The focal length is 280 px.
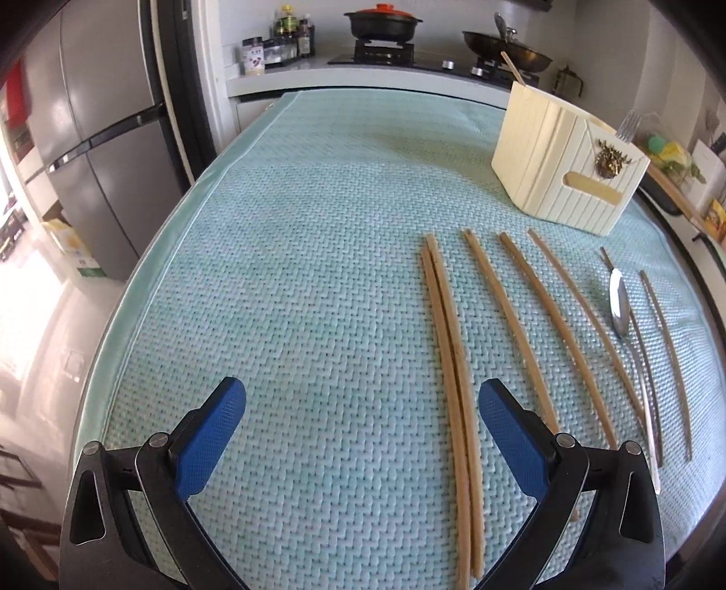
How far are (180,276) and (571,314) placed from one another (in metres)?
0.31

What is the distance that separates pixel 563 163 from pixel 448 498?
28.0cm

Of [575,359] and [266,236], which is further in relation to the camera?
[266,236]

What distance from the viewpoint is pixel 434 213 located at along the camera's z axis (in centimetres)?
23.6

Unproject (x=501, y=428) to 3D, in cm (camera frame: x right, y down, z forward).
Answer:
(5.1, 4.6, 8.6)

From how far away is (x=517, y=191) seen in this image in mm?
245

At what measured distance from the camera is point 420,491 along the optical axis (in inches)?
4.40

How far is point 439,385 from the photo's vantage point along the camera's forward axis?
0.15 metres

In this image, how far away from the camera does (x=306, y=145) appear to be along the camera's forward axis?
316 mm

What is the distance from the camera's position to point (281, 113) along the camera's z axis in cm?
41.0

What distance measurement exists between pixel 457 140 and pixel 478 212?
19.0 centimetres

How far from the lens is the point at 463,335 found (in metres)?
0.17

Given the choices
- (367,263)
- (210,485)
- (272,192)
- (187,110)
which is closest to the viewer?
(210,485)

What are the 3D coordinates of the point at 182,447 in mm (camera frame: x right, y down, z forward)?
(-52, 43, 61)

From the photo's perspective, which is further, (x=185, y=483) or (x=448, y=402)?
(x=448, y=402)

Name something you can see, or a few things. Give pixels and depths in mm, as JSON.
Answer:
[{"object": "mat", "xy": [295, 282], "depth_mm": 185}]

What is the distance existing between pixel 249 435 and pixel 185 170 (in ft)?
2.63

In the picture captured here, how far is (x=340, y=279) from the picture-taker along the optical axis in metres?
0.19
